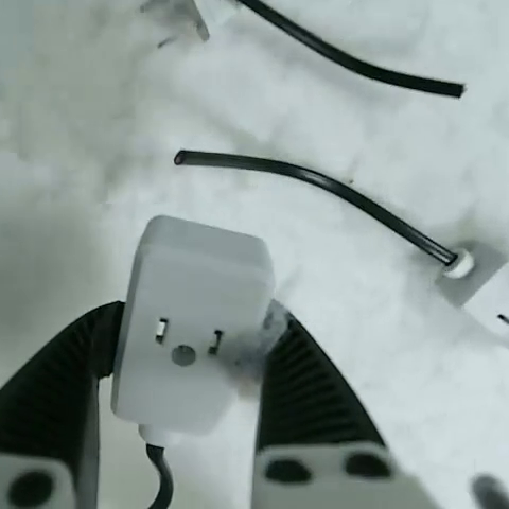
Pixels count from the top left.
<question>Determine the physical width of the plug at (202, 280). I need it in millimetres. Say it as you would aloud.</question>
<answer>Twenty-nine millimetres.</answer>
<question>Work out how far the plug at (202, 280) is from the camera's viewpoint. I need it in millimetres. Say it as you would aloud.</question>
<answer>One hundred eight millimetres.</answer>
